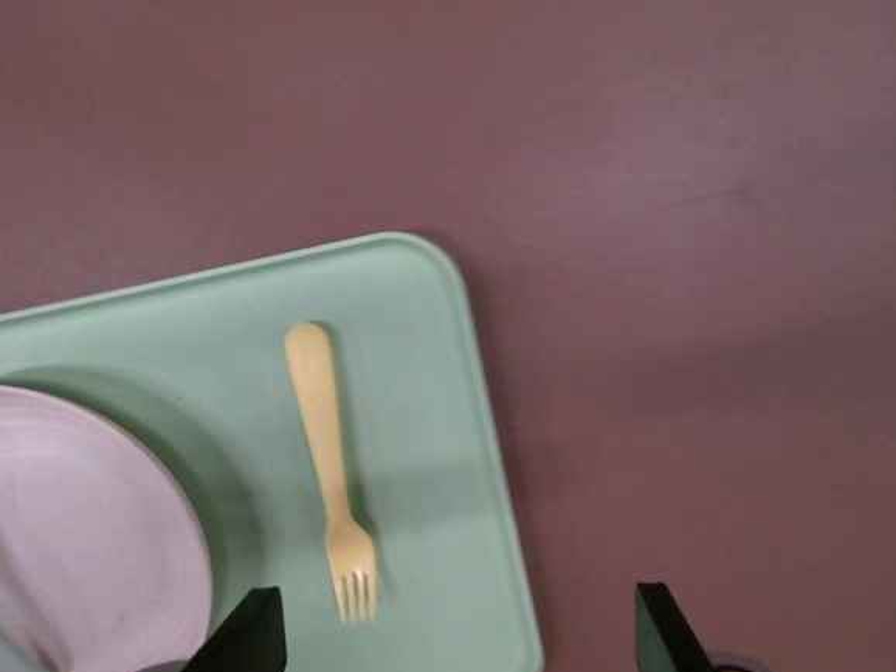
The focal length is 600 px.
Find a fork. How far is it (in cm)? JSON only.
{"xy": [329, 466], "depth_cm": 30.8}
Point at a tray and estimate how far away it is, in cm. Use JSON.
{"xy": [448, 466], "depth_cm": 30.9}
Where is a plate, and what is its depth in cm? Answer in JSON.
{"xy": [76, 543], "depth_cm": 31.6}
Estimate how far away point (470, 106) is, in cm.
27.6
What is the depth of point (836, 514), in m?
0.32
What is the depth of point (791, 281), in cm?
29.1
